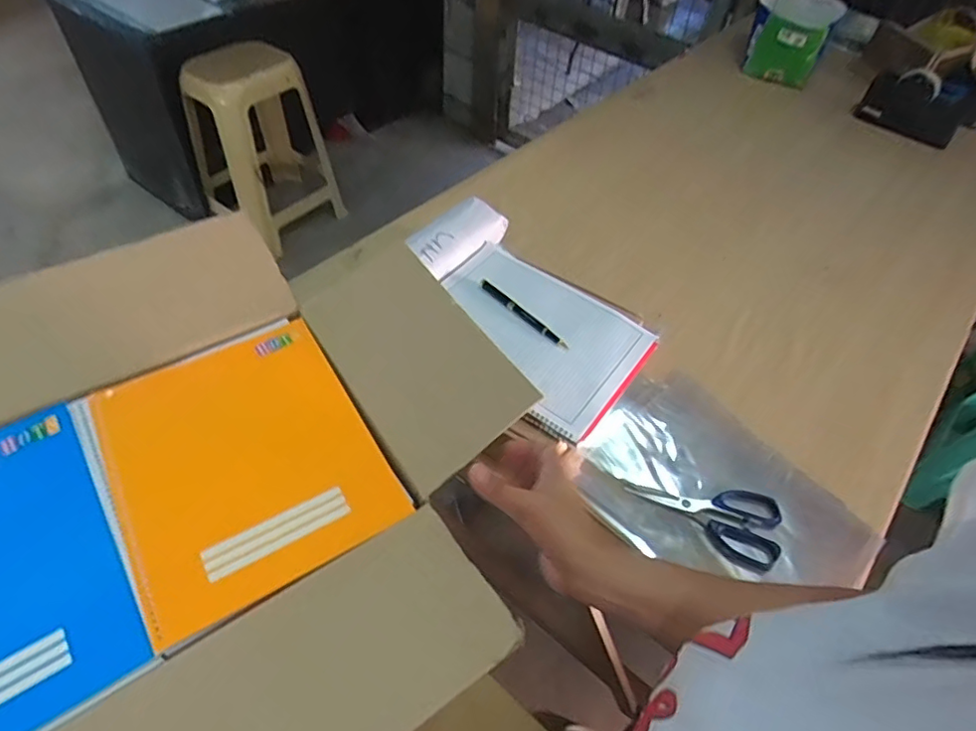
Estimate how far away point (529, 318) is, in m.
0.77
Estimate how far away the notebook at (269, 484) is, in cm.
51.0
